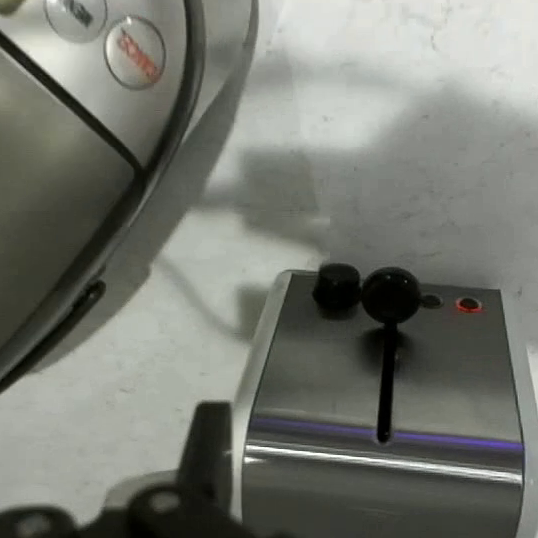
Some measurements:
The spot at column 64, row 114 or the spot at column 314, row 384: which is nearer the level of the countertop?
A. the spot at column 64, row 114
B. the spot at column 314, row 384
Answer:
B.
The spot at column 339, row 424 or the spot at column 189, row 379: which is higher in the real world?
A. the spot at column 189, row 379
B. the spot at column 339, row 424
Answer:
B.
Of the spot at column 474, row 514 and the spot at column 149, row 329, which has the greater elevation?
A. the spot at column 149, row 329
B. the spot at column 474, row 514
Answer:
B.
